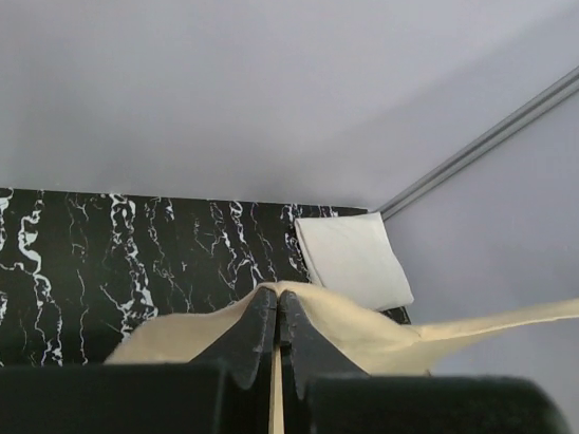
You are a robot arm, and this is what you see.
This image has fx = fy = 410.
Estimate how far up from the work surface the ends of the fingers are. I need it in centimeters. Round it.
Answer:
48
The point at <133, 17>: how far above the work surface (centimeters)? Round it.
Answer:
33
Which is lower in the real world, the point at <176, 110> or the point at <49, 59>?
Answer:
point at <176, 110>
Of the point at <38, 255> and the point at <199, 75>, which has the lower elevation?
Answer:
point at <38, 255>
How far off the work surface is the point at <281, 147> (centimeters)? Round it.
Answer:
17
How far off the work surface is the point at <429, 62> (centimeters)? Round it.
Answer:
40
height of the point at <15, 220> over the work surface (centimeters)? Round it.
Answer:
0
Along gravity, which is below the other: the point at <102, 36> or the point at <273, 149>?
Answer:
point at <273, 149>
